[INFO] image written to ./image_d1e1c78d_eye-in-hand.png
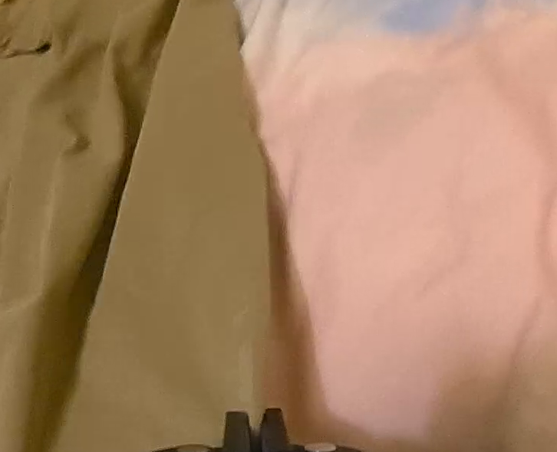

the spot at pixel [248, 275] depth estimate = 21 cm
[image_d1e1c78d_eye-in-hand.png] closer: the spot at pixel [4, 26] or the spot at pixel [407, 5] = The spot at pixel [407, 5]
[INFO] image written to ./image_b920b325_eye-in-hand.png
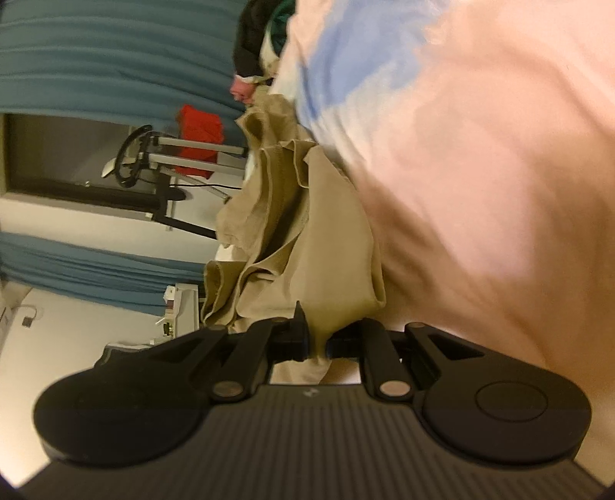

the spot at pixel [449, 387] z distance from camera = 5 cm
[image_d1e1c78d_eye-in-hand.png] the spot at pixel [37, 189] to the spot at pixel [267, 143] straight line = 13 cm
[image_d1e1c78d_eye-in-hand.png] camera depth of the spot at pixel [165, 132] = 27 cm
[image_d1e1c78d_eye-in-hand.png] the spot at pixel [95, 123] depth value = 30 cm
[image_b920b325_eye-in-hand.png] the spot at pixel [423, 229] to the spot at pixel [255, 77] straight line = 116 cm
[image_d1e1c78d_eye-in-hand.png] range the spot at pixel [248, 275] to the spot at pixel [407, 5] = 17 cm
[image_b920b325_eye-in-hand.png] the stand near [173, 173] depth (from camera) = 106 cm
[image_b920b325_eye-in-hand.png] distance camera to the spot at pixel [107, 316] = 174 cm
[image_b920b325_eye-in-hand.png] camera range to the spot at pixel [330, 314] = 10 cm
